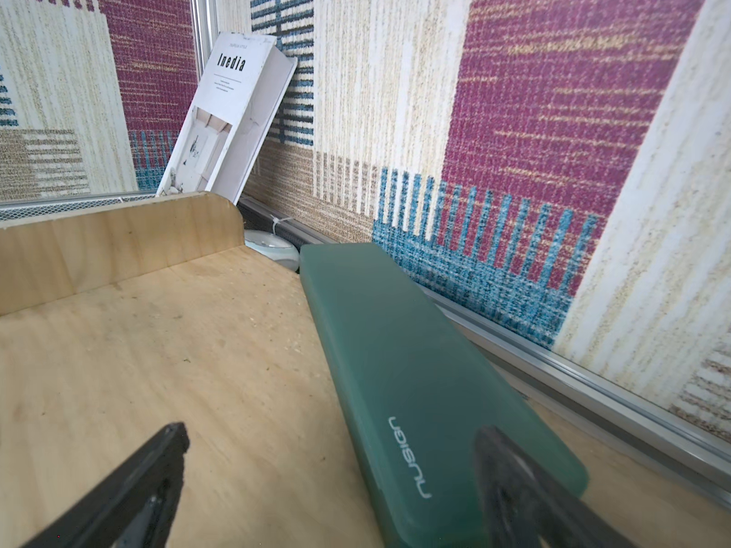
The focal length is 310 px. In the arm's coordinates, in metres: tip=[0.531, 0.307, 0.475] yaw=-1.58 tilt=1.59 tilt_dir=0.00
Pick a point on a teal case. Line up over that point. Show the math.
Teal case: at (421, 391)
Going straight down, the gripper lands at: (323, 519)
Error right in the picture ≈ 0.039 m
Error up in the picture ≈ 0.035 m
Picture right, in the arm's axes = (cos(yaw), sin(yaw)) = (cos(-1.58), sin(-1.58)) = (-0.009, -1.000)
Picture up, in the arm's axes = (-sin(yaw), cos(yaw)) = (1.000, -0.009)
Move = error right * picture right + error up * picture up = 0.039 * (-0.009, -1.000) + 0.035 * (1.000, -0.009) = (0.035, -0.039) m
Goal = tip + move = (0.531, 0.307) + (0.035, -0.039) = (0.566, 0.268) m
Distance to move = sqrt(0.035^2 + (-0.039)^2) = 0.052 m
Lined up to begin with (within 0.02 m)? 0.052 >= 0.02, so no
